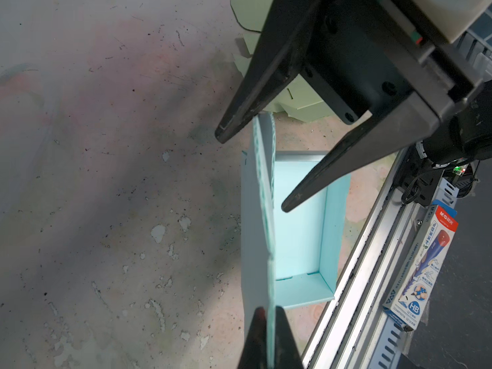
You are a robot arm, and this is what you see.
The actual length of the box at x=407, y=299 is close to 18.7 centimeters.
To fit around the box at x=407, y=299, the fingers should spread 5.5 centimeters.
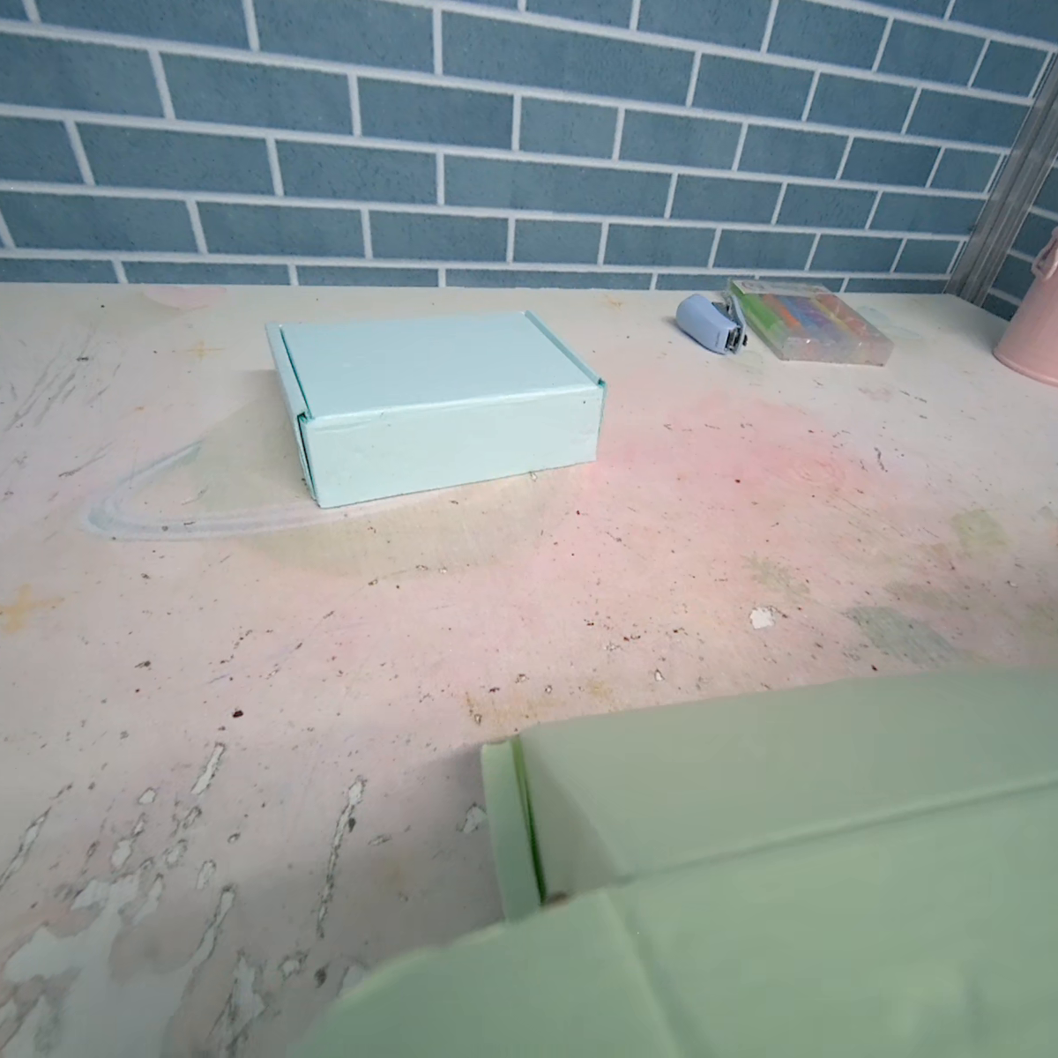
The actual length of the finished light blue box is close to 15.3 centimeters.
